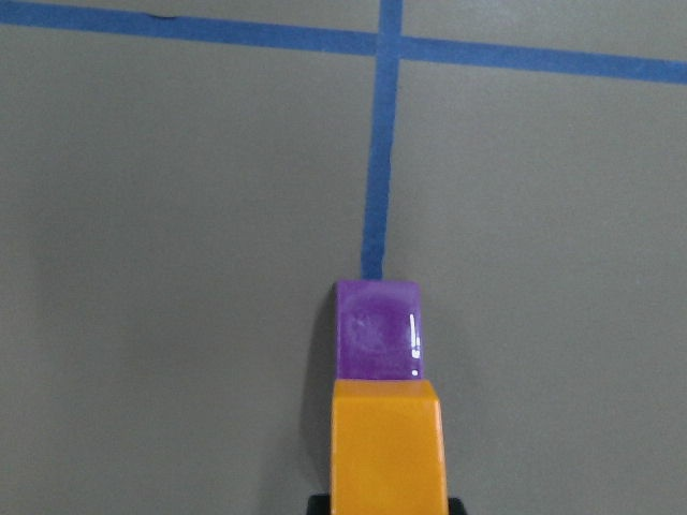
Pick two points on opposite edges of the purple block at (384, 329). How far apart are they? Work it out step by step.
Actual size ~ 3.0 cm
Endpoints: (337, 330), (420, 329)
Size in the image = sqrt((420 - 337)**2 + (330 - 329)**2) = 83 px
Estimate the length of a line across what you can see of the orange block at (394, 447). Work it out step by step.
Actual size ~ 3.2 cm
Endpoints: (332, 447), (442, 447)
Size in the image = 442 - 332 = 110 px
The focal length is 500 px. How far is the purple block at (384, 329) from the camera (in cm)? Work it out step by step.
Depth = focal length * actual size / size in the image = 500 * 3.0 / 83 = 18.1 cm
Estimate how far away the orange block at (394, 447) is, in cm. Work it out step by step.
Depth = focal length * actual size / size in the image = 500 * 3.2 / 110 = 14.5 cm
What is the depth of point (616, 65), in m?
0.21
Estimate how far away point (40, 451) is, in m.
0.20
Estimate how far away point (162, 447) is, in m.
0.20
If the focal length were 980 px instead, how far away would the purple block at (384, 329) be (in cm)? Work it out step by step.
Depth = focal length * actual size / size in the image = 980 * 3.0 / 83 = 35.4 cm
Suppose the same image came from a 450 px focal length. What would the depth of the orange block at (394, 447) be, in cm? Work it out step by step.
Depth = focal length * actual size / size in the image = 450 * 3.2 / 110 = 13.1 cm
